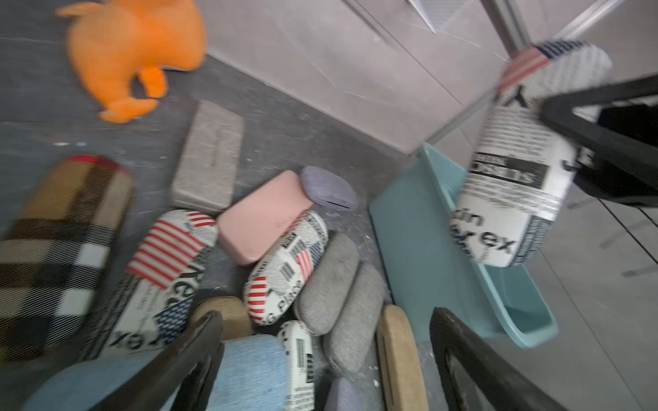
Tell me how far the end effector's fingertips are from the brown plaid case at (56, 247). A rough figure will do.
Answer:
About 223 millimeters.
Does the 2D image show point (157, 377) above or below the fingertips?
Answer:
Below.
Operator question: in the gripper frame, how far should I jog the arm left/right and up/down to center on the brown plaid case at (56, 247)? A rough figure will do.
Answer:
207 millimeters to the left, 24 millimeters down.
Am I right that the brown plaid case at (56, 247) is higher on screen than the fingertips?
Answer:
Yes.
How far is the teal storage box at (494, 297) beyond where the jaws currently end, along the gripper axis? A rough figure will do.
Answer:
About 135 millimeters.
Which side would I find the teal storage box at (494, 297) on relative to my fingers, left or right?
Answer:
Right.
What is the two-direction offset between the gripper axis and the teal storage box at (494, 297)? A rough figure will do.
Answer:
203 millimeters to the right, 141 millimeters down.
